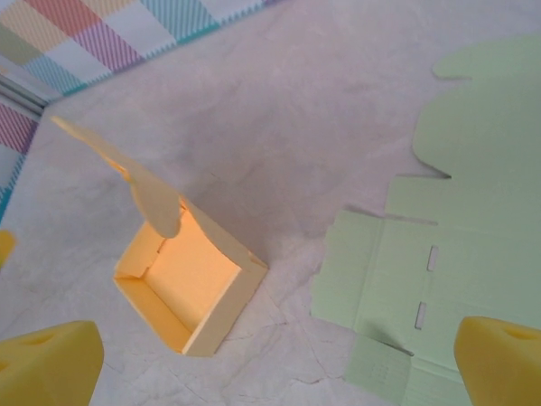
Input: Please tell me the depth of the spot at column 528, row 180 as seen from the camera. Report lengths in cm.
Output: 26.2 centimeters.
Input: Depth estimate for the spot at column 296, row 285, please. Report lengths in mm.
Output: 324 millimeters.
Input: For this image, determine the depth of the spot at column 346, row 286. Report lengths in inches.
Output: 11.8 inches.
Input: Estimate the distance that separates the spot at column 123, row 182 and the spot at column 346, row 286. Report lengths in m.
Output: 0.372 meters.
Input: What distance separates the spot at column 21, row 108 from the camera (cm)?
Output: 79.4 centimeters.
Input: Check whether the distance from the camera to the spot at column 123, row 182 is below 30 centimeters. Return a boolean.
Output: False
